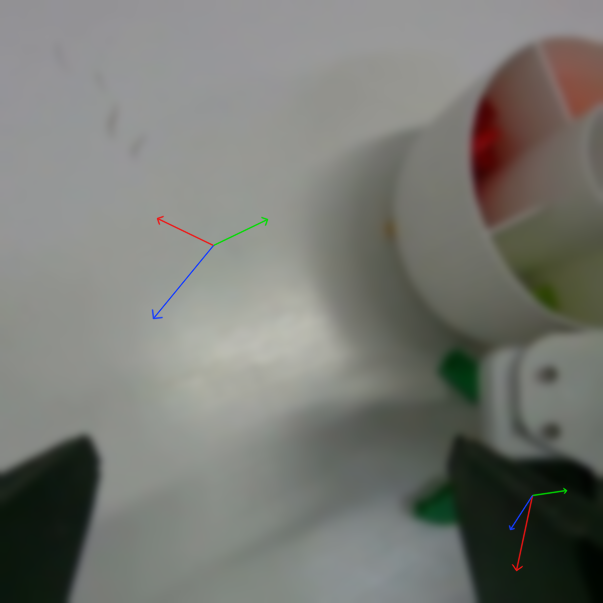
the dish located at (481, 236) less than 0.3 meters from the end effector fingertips Yes
